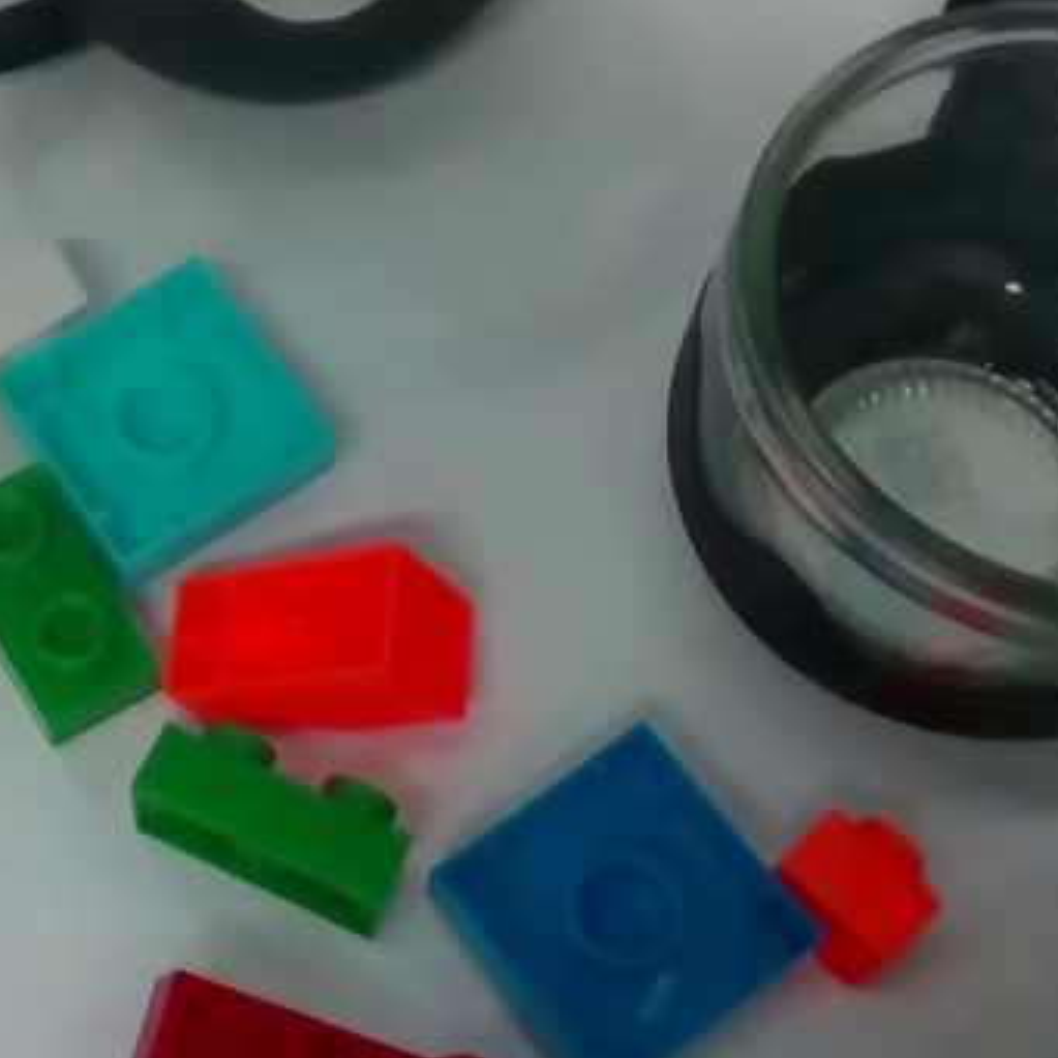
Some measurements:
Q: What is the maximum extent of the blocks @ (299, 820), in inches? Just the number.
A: 1.2
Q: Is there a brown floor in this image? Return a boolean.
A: False
